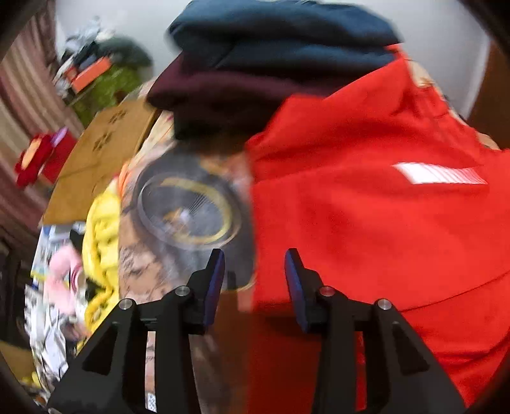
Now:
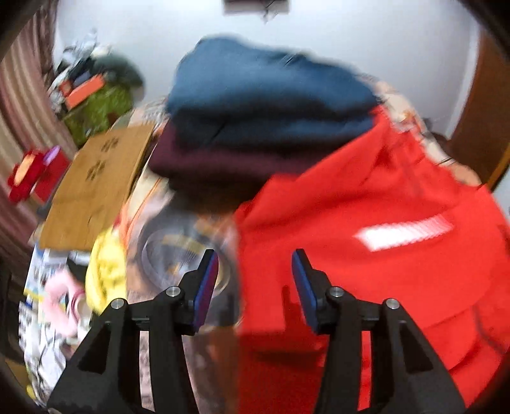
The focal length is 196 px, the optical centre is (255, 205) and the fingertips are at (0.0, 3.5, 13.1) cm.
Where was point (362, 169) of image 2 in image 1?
[389, 100]
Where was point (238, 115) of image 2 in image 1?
[249, 33]
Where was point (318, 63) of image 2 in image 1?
[332, 4]
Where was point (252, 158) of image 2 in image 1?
[265, 82]
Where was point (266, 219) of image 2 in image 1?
[281, 146]
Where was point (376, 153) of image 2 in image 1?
[401, 88]
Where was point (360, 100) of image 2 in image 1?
[380, 30]
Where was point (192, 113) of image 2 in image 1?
[198, 28]
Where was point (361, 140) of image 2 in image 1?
[384, 69]
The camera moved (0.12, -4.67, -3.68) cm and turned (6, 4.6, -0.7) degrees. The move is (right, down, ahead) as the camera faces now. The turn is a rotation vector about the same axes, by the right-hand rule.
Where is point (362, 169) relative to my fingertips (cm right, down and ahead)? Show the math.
In image 1: (389, 100)
Lens distortion: too large to triangulate
Depth by eye ≈ 19.8 cm
Right of the camera ≈ 12.4 cm
Down from the camera ≈ -4.1 cm
From the fingertips = (right, down, depth) - fingertips = (12.4, -4.1, 19.8) - (0.0, 3.5, 13.1) = (12.4, -7.6, 6.7) cm
Would the fingertips close on that exact spot? no
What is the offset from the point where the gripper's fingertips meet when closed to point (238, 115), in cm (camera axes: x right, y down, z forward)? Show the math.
In image 1: (249, 33)
Lens distortion: too large to triangulate
Depth by eye ≈ 16.4 cm
Right of the camera ≈ -1.5 cm
Down from the camera ≈ -8.1 cm
From the fingertips = (right, down, depth) - fingertips = (-1.5, -8.1, 16.4) - (0.0, 3.5, 13.1) = (-1.5, -11.6, 3.3) cm
Would the fingertips close on that exact spot? no
